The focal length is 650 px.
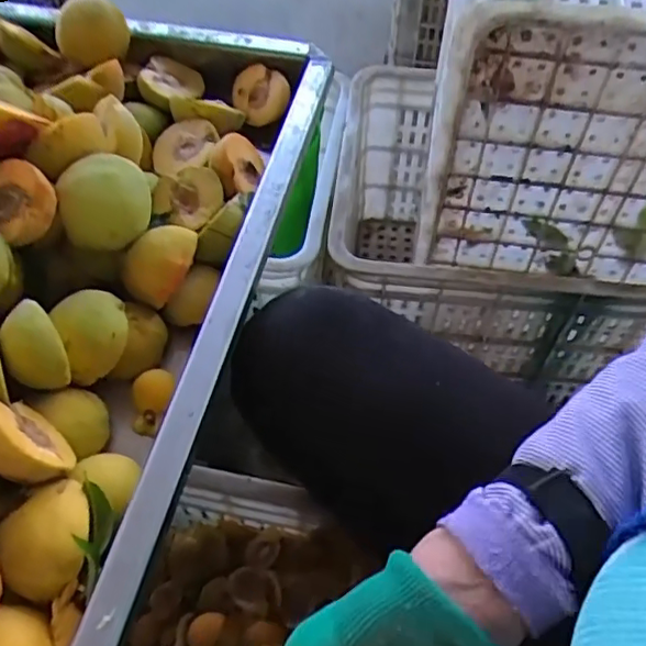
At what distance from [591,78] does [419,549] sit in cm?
37.2

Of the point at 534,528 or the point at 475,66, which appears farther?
the point at 475,66

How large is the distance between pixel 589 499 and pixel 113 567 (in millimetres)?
230

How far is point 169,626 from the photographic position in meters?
0.515

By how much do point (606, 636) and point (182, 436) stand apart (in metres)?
0.227

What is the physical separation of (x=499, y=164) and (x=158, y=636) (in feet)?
1.587

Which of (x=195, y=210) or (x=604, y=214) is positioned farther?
(x=604, y=214)

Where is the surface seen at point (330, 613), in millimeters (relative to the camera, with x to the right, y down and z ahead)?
(3, 135, 302)

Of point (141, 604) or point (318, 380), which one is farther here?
point (141, 604)

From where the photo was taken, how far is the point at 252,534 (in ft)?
1.781

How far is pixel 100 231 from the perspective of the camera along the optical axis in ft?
1.395

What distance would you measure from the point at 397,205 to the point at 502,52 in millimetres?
447

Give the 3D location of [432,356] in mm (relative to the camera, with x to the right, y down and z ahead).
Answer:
(73, 22, 433)

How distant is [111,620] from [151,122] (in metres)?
0.398

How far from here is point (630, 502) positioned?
29.8 cm

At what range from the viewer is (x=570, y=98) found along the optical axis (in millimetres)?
503

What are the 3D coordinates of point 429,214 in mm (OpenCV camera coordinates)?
(104, -106, 635)

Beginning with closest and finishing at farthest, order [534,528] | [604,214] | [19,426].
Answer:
[534,528] < [19,426] < [604,214]

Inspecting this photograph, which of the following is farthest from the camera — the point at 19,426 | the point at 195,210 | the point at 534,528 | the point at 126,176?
the point at 195,210

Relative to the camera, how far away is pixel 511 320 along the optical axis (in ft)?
2.260

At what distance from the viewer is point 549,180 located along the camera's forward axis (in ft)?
1.896

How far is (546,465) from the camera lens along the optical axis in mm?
317

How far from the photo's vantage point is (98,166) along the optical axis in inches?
16.59
